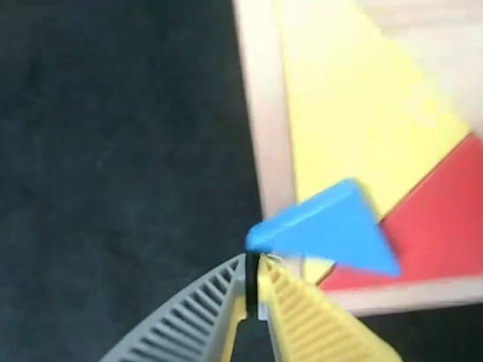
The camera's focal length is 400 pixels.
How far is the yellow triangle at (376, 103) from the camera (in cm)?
10.9
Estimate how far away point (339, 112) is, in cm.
11.1
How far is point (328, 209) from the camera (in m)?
0.12
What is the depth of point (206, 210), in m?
0.13
